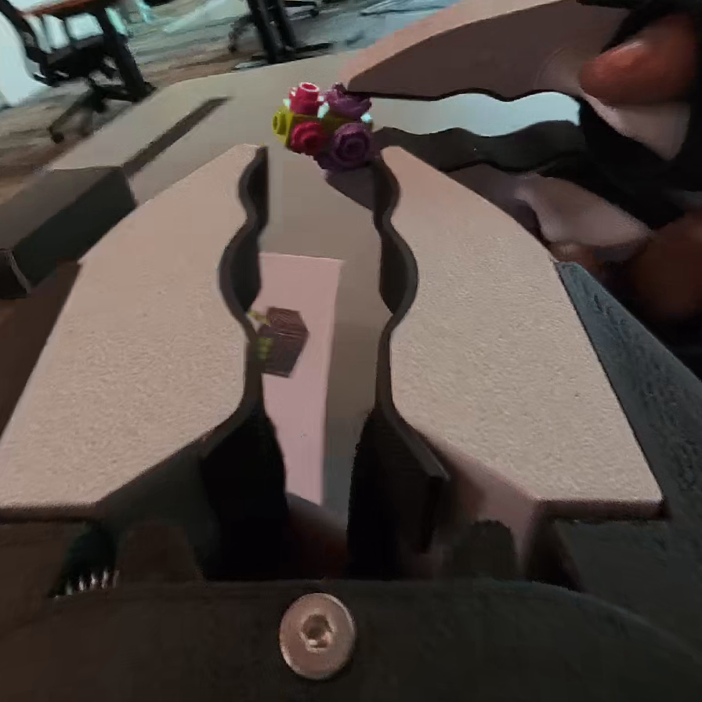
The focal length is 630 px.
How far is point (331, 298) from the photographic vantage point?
23.6cm

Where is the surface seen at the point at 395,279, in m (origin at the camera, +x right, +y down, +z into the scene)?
(0.007, -0.013, 0.100)

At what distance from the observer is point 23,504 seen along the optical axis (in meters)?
0.067

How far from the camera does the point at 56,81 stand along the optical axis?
3047 mm

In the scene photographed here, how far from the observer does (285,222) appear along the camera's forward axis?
17.25 inches

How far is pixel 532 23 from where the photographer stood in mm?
127

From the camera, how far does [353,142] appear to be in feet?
0.417

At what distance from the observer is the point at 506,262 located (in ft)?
0.309

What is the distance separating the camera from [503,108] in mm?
452

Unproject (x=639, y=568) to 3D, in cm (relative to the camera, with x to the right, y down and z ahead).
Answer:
(2.6, 1.8, 6.5)

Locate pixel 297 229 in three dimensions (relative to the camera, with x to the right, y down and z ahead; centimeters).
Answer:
(-3.7, -8.9, 42.4)

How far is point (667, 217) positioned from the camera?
6.33 inches
